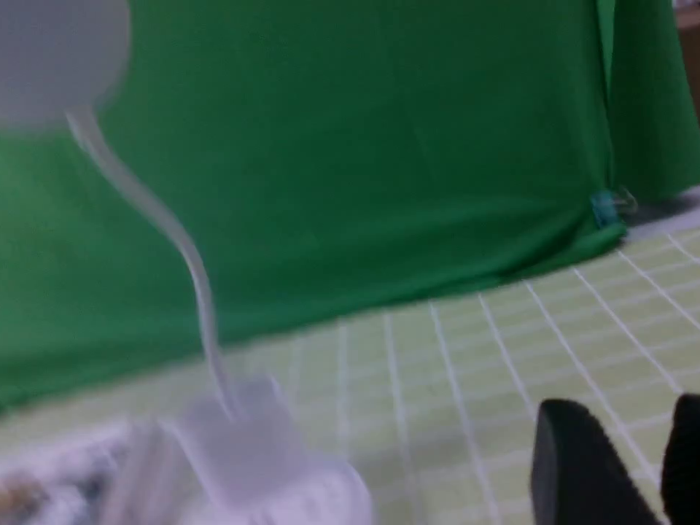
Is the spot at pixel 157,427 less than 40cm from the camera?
nope
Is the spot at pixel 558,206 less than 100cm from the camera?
yep
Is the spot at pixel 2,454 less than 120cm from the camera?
yep
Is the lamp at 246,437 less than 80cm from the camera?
yep
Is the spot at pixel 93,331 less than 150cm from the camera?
yep
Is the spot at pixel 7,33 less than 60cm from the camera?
yep
